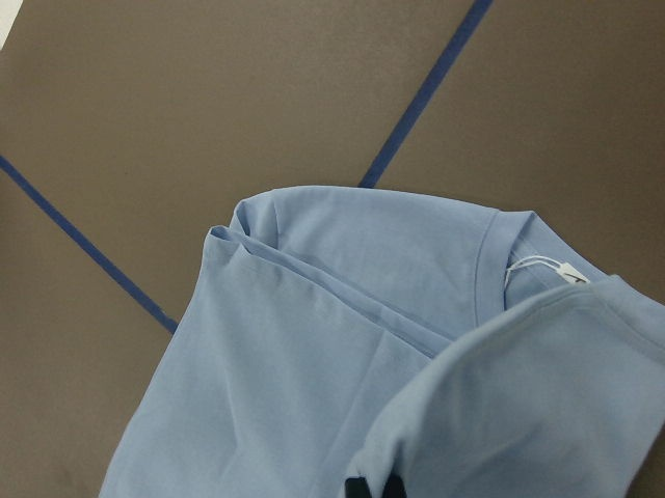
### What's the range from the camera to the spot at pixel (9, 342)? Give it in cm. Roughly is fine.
45 cm

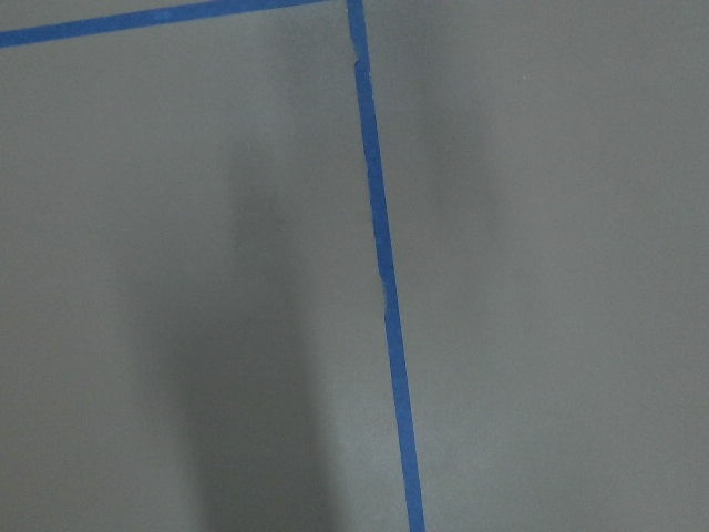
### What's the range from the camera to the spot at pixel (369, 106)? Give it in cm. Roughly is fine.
32 cm

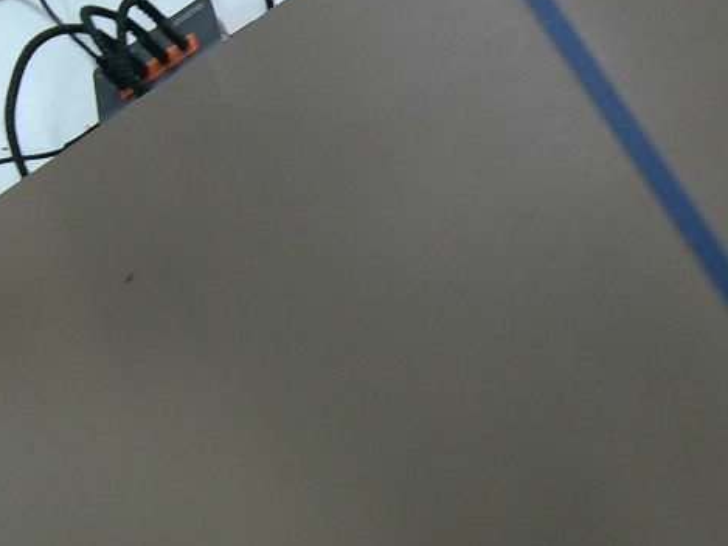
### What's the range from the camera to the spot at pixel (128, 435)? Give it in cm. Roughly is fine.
32 cm

